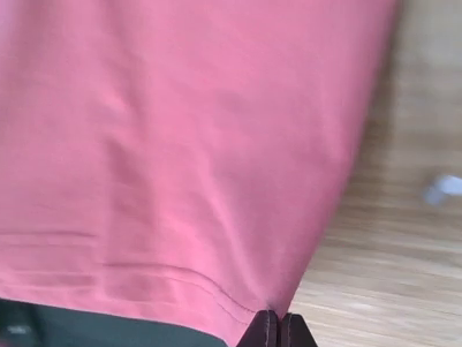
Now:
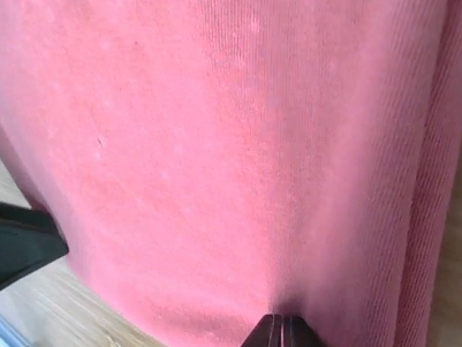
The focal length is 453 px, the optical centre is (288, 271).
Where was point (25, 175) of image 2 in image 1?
out of view
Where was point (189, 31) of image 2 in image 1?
out of view
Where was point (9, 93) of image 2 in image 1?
out of view
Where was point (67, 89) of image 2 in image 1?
out of view
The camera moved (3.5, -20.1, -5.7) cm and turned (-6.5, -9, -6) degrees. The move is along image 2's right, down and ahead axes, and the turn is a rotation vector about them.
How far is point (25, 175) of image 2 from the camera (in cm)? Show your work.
In image 1: out of view, so can't triangulate
Depth by eye ≈ 25.7 cm
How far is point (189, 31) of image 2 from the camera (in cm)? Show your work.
In image 1: out of view, so can't triangulate
Depth by eye ≈ 11.8 cm
